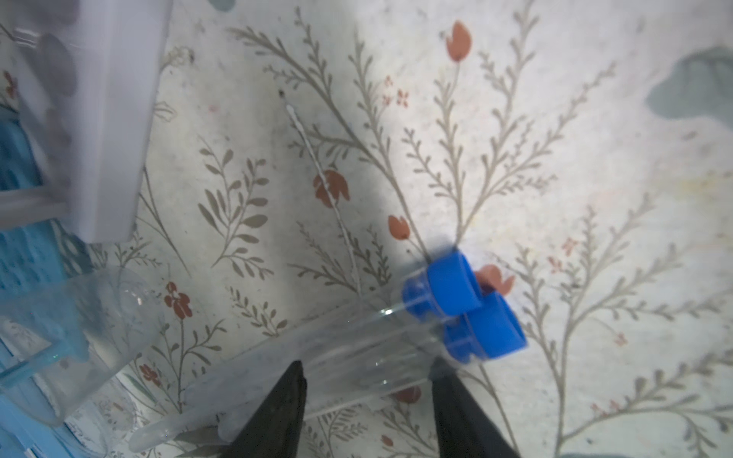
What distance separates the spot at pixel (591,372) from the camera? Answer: ~79 mm.
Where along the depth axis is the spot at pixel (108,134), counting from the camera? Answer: ~90 mm.
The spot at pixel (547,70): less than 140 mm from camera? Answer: Yes.
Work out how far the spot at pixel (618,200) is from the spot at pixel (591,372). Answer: ~51 mm.
